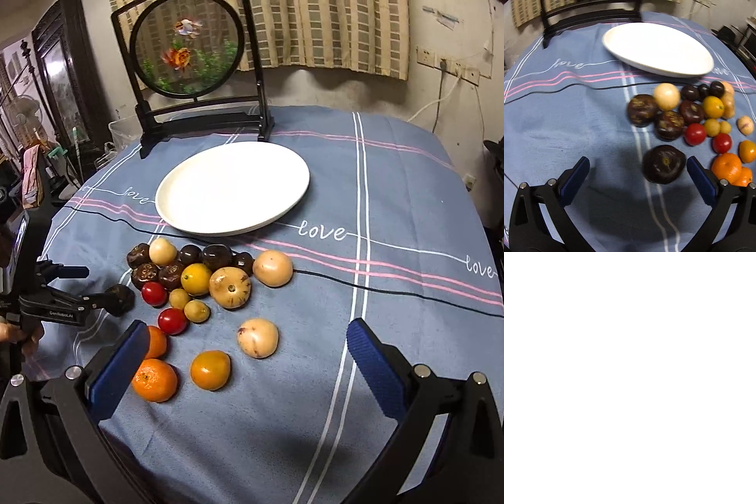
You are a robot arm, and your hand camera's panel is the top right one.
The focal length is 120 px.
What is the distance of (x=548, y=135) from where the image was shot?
0.138m

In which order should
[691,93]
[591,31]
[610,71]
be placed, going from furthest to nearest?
1. [591,31]
2. [610,71]
3. [691,93]

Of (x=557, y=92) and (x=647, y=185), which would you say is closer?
(x=647, y=185)

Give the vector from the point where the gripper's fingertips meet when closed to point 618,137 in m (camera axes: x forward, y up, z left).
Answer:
(0.015, 0.018, 0.023)

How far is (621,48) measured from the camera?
0.221 m

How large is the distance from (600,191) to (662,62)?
240mm

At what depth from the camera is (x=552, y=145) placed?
5.23 inches

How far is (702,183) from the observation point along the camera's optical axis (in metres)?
0.073

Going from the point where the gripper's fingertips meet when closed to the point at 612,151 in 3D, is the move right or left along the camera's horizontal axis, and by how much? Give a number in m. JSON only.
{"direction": "left", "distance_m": 0.029}

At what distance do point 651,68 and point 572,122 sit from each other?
0.138 metres

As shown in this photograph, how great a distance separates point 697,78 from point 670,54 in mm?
83

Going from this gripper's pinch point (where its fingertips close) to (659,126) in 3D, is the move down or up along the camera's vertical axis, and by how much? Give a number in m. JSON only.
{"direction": "up", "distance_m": 0.031}

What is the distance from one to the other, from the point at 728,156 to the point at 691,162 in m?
0.070

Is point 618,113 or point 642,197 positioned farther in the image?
point 618,113

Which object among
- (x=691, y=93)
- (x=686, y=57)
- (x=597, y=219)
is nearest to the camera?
(x=597, y=219)

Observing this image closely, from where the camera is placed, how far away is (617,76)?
0.624 ft

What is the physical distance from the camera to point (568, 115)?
0.501 feet

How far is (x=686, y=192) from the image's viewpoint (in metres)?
0.117

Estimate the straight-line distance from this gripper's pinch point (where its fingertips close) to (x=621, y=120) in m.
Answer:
0.051

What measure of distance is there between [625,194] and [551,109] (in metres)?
0.158

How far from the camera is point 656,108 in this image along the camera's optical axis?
14.5 cm

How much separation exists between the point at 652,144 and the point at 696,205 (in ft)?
0.336

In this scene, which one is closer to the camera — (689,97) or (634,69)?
(689,97)

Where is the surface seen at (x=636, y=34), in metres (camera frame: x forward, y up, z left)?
(0.254, 0.247, -0.013)

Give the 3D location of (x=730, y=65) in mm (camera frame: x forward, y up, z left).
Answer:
(246, 198, -324)

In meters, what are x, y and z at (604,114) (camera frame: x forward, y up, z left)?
(0.158, 0.016, 0.035)

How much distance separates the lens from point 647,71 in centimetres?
19.8
